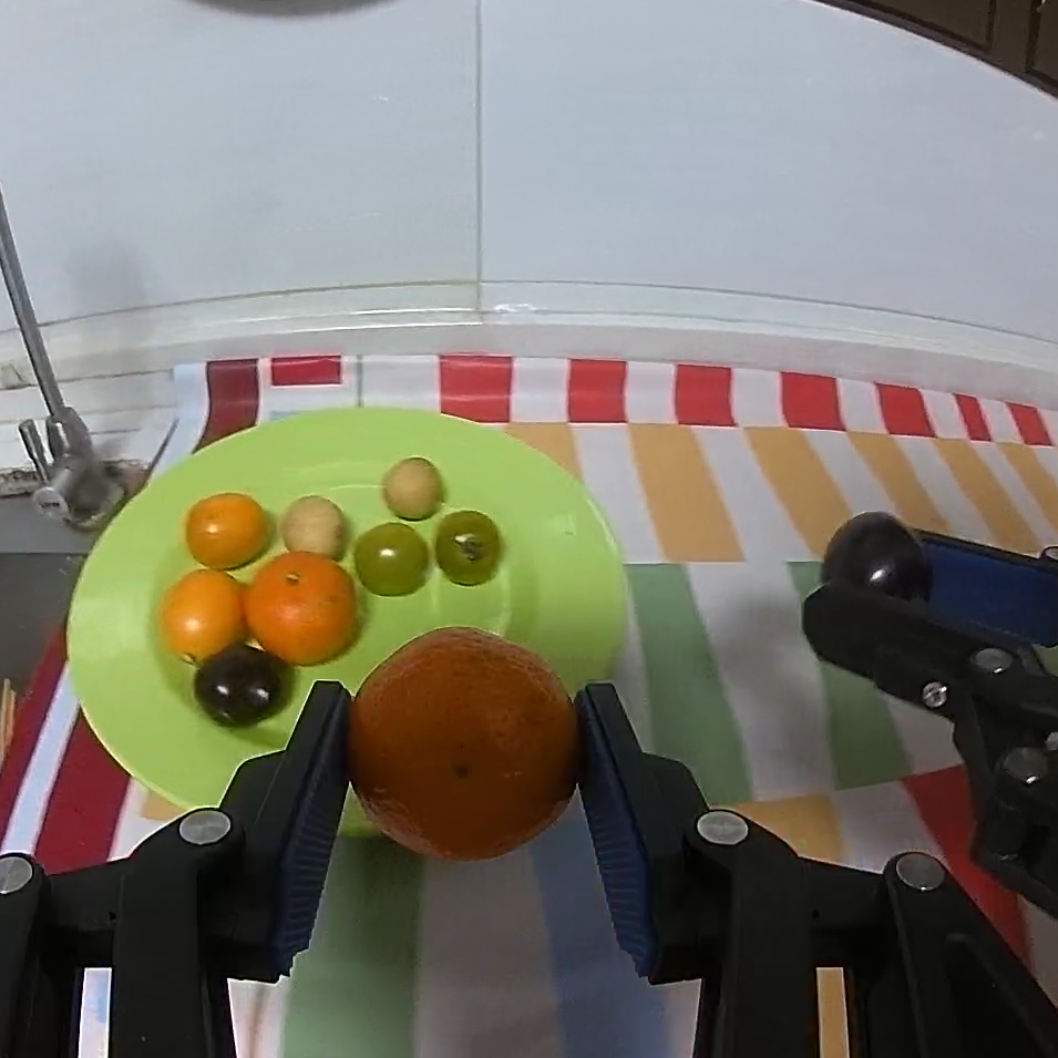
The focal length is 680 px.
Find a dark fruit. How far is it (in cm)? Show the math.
Location: (238, 687)
Opposite edges: (222, 650), (262, 718)
Span in the image = sqrt((262 - 222)**2 + (718 - 650)**2) = 79 px
Real span ~ 2.6 cm
Depth = focal length * real span / span in the image = 680 * 2.6 / 79 = 22.4 cm
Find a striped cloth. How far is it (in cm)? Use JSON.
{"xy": [466, 1047], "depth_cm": 14.6}
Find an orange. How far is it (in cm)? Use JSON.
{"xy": [460, 737], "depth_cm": 9.9}
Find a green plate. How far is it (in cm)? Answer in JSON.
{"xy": [553, 597], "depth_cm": 25.6}
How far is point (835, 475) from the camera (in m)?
0.332
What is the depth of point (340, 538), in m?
0.270
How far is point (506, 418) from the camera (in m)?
0.371
